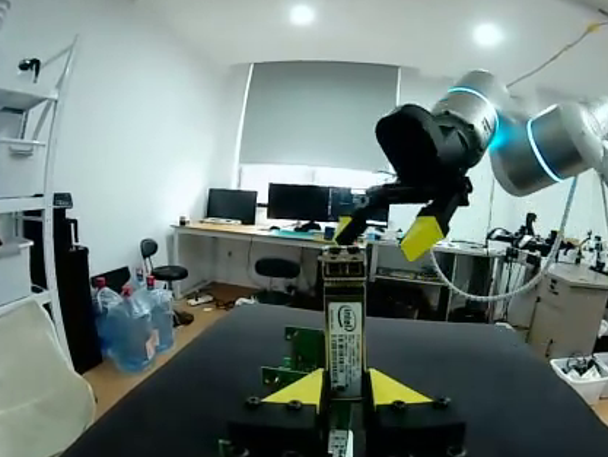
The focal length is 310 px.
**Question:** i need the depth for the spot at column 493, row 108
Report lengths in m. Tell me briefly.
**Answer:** Estimated at 0.4 m.

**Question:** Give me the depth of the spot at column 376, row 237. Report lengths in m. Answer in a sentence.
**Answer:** It's roughly 2.6 m from the lens.

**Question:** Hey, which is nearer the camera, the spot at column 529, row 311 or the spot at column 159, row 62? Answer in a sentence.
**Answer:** The spot at column 529, row 311 is the nearer one.

